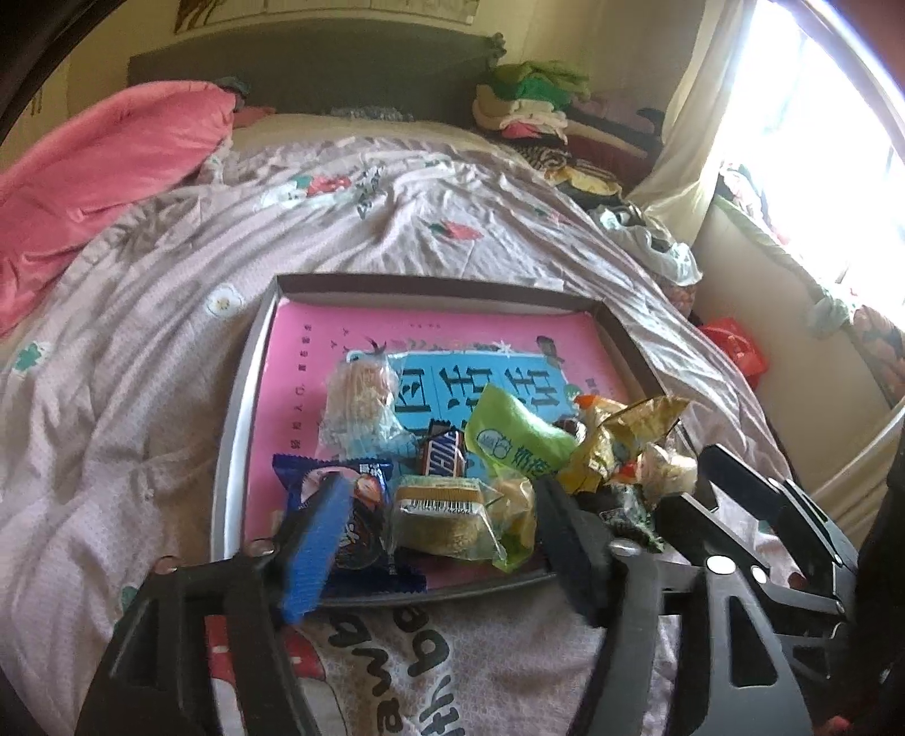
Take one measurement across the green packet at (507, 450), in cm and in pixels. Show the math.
Physical size: about 3.9 cm
Endpoints: (492, 473), (533, 414)
Size in pixels = sqrt((533 - 492)^2 + (473 - 414)^2) = 72 px
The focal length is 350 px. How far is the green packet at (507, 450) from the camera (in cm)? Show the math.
Depth = focal length * physical size / size in pixels = 350 * 3.9 / 72 = 19.0 cm
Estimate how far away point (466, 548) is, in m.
0.133
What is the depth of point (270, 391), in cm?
20.2
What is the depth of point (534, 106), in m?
1.176
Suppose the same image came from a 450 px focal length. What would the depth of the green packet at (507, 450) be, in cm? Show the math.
Depth = focal length * physical size / size in pixels = 450 * 3.9 / 72 = 24.4 cm
